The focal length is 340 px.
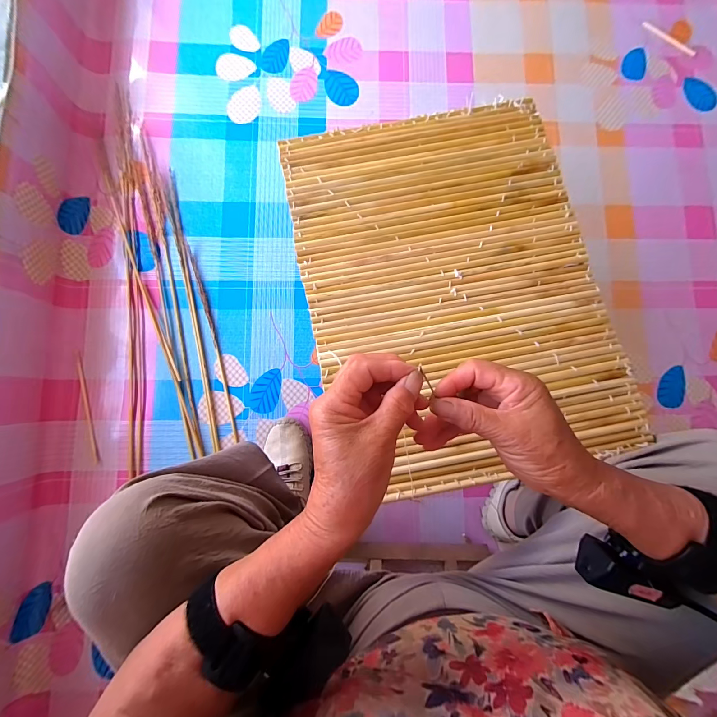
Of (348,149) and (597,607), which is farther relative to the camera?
(348,149)

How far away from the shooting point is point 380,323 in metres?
0.408

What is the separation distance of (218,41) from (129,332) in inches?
24.95

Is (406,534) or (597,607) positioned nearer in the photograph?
(597,607)

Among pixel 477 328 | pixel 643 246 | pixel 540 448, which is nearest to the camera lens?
pixel 540 448

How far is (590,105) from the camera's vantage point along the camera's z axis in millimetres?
732

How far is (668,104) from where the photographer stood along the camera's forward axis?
72.7cm

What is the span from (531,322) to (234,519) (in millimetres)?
387

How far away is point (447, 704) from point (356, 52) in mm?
1020

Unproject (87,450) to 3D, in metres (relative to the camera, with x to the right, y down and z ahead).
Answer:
(-0.508, 0.172, 0.638)

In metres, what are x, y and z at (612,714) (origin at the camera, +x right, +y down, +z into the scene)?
(0.146, 0.204, 0.196)

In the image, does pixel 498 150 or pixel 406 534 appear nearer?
pixel 498 150

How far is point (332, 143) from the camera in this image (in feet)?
1.443

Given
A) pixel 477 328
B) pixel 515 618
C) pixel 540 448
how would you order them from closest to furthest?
pixel 540 448, pixel 515 618, pixel 477 328

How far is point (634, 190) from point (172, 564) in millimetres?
1010

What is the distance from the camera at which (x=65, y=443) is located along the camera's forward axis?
0.640m

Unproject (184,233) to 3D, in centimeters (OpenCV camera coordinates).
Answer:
(-35.0, -25.0, 68.4)

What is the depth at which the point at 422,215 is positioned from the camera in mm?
426

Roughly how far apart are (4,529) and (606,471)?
32.56 inches

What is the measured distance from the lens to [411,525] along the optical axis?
0.638 metres

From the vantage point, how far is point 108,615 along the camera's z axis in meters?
0.231

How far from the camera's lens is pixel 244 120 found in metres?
0.712
